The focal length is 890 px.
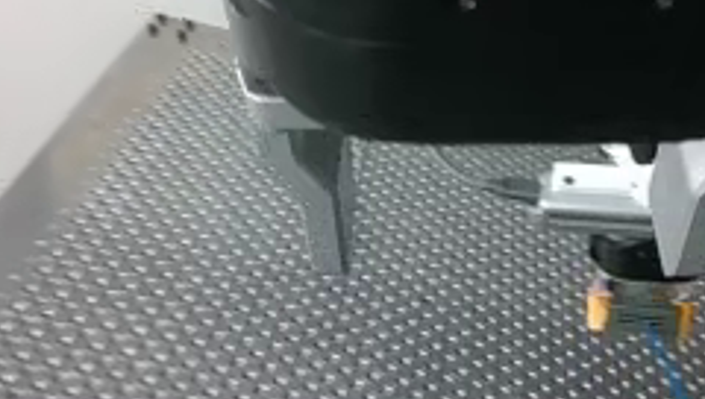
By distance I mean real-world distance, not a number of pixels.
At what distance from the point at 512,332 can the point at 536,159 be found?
0.251 m

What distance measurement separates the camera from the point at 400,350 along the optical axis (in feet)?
2.071

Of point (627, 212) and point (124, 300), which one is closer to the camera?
point (627, 212)

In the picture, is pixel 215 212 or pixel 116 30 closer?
pixel 215 212

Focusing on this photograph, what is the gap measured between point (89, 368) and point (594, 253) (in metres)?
0.328

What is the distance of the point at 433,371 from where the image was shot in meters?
0.619

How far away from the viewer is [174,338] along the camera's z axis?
61.4cm

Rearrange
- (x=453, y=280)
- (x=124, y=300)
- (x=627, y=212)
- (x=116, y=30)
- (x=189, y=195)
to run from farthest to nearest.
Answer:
(x=116, y=30), (x=189, y=195), (x=453, y=280), (x=124, y=300), (x=627, y=212)

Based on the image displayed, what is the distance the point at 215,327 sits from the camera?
2.064ft

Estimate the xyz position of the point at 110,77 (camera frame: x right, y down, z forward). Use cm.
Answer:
(-22.8, -11.5, 87.7)

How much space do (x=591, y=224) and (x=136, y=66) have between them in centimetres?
58.0

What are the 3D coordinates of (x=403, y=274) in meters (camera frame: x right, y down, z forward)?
(0.040, 0.059, 0.699)

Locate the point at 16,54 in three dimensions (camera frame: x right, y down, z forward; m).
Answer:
(-0.580, -0.252, 1.625)

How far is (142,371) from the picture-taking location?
0.589 metres

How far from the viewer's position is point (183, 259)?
68.1 centimetres

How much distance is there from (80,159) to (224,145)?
12.1 centimetres

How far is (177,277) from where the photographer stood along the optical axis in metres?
0.665

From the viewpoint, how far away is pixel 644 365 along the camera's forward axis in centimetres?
65.0

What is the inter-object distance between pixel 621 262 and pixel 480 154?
346 mm

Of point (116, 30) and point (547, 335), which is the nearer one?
point (547, 335)

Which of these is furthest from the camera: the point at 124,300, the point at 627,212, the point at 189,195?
the point at 189,195

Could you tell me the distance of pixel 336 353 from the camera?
622 millimetres

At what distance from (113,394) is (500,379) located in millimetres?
256
